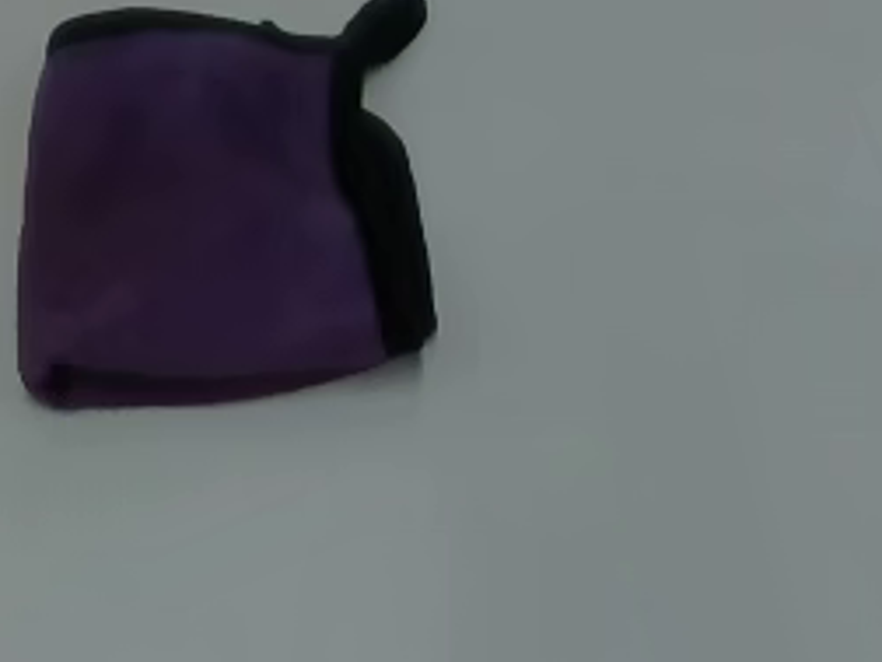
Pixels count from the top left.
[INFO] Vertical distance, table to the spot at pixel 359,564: 0 centimetres
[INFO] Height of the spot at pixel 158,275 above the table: 2 centimetres
